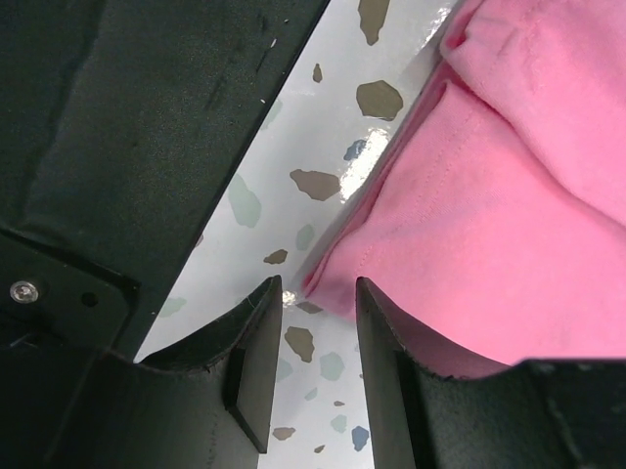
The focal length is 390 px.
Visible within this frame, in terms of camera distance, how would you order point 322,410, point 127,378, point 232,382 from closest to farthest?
point 127,378
point 232,382
point 322,410

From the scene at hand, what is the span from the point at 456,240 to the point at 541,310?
6.1 centimetres

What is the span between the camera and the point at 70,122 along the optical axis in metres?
0.14

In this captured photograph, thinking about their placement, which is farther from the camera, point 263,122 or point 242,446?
point 263,122

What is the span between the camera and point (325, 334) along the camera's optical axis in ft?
0.58

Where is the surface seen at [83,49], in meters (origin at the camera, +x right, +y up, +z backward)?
(-0.082, 0.066, -0.131)

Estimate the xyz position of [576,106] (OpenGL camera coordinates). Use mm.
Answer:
(108, 57, -160)

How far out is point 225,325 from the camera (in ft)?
0.32

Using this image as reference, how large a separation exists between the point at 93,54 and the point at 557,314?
228mm

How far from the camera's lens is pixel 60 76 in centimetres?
13.2

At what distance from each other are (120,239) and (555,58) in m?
0.19

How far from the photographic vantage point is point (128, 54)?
13.3cm

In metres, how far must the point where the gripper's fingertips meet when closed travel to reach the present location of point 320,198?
0.04

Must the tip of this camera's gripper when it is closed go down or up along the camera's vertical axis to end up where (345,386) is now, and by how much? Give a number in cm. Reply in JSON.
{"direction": "down", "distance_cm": 5.4}

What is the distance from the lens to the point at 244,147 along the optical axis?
0.15 metres

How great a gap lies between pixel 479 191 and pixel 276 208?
88 mm

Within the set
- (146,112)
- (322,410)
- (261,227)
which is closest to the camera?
(146,112)

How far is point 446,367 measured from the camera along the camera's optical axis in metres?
0.07

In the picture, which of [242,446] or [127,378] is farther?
[242,446]

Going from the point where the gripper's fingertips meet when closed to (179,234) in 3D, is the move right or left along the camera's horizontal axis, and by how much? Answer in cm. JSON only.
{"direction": "left", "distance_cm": 5.6}

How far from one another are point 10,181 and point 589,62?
230 mm

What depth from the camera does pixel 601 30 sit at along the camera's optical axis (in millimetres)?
152

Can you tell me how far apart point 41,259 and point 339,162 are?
0.399ft

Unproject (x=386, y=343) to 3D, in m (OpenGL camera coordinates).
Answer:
(0.015, -0.023, -0.085)

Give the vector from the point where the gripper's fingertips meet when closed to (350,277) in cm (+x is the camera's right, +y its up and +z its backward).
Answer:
(1.4, 0.2, -1.9)

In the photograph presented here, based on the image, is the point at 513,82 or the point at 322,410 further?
the point at 322,410

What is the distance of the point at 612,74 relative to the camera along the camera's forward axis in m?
0.16
